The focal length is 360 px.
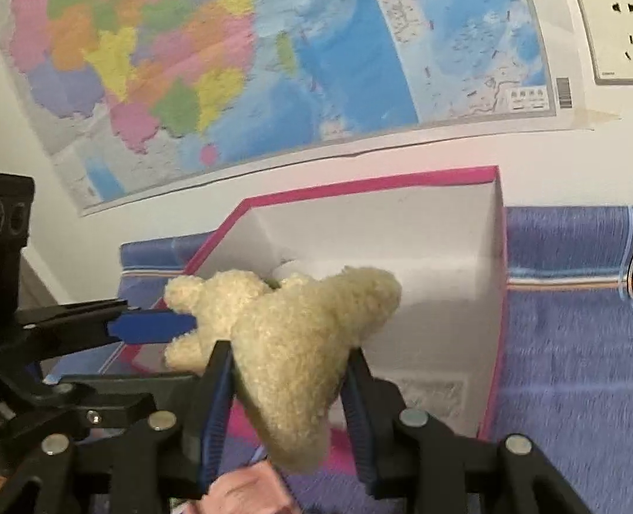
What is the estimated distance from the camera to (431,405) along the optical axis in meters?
0.241

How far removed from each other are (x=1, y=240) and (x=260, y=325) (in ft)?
0.463

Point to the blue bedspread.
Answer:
(623, 363)

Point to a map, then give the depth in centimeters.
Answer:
(241,23), 31.0 centimeters

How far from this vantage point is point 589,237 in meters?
0.277

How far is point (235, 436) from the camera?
0.296 m

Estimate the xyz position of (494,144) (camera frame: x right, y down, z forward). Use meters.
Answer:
(0.167, -0.104, 0.297)

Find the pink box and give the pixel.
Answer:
(491,363)

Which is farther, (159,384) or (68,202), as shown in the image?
(68,202)

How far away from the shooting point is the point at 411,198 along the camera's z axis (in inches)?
13.29

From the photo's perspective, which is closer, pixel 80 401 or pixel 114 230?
pixel 80 401

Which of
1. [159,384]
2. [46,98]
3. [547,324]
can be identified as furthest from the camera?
[46,98]

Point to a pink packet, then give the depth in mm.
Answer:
[247,510], 219 mm

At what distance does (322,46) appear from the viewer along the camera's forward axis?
30.0cm

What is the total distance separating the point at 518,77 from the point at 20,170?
1.170 meters

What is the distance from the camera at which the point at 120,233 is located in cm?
70.0

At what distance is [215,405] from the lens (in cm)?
8.3

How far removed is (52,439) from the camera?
0.192ft

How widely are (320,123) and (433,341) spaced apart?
0.240 meters

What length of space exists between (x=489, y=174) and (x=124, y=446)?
0.314 metres

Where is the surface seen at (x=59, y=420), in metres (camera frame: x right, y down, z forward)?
(-0.076, 0.049, 0.080)
